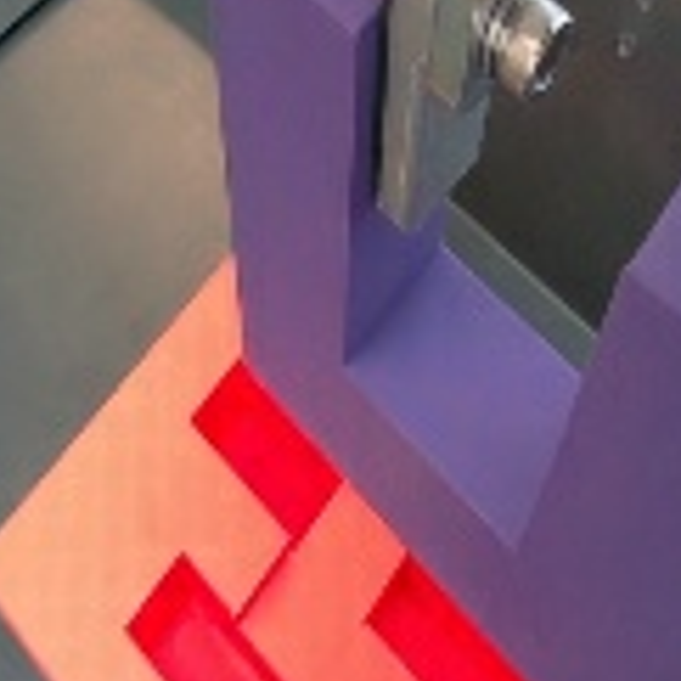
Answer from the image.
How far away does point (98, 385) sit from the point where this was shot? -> 45.7 cm
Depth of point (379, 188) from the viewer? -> 14.6 cm
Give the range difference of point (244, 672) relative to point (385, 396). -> 22.0 cm
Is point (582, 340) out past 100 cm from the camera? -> no
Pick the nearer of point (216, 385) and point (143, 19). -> point (216, 385)
